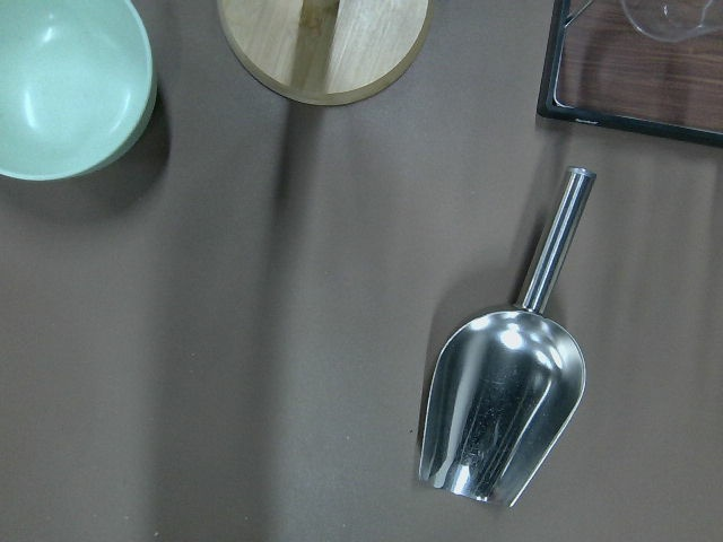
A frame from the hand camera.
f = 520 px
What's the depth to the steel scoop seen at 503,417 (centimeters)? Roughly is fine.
Roughly 36 cm from the viewpoint.

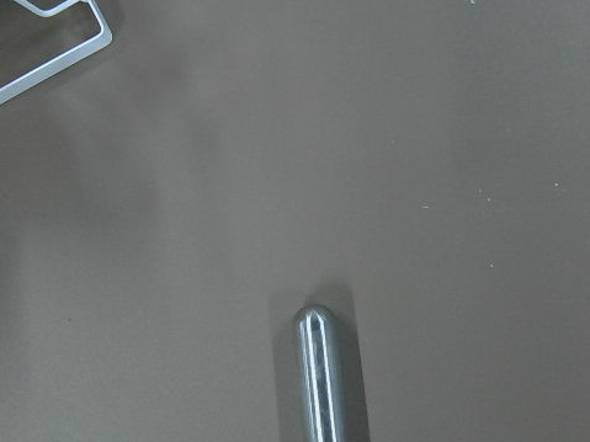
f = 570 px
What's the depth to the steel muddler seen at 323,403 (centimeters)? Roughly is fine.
Roughly 31 cm from the viewpoint.

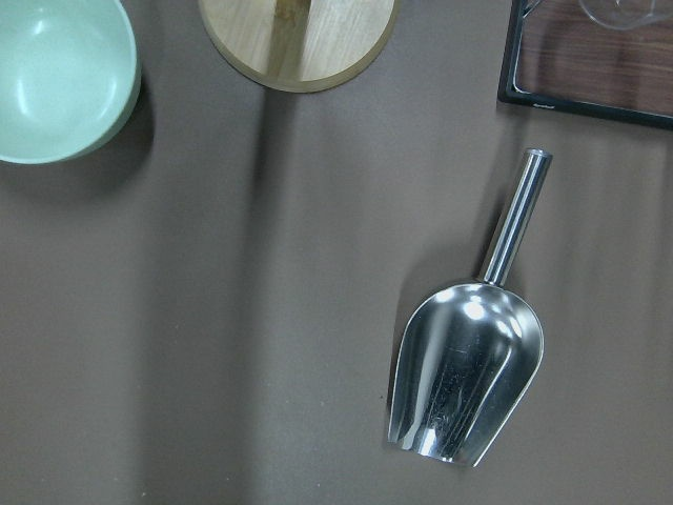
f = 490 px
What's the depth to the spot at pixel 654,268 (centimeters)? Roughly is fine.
Roughly 38 cm from the viewpoint.

